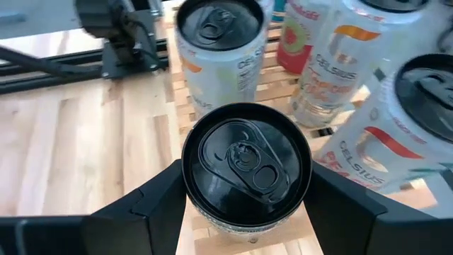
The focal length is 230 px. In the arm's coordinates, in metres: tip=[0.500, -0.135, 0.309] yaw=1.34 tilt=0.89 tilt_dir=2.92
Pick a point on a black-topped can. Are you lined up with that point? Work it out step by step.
Black-topped can: pixel (246, 166)
Spot straight below the gripper: (245, 167)
Gap right in the picture: about -0.002 m
Gap up in the picture: about -0.006 m
Picture right, in the arm's axes = (cos(yaw), sin(yaw)) = (cos(1.34), sin(1.34)) = (0.229, 0.973)
Picture up, in the arm's axes = (-sin(yaw), cos(yaw)) = (-0.973, 0.229)
Move = gap right * picture right + gap up * picture up = -0.002 * (0.229, 0.973) + (-0.006) * (-0.973, 0.229) = (0.005, -0.003) m
Goal = tip + move = (0.500, -0.135) + (0.005, -0.003) = (0.505, -0.138) m
Length of the move = sqrt(0.005^2 + (-0.003)^2) = 0.006 m
Lined up (within 0.02 m)? 0.006 < 0.02, so yes
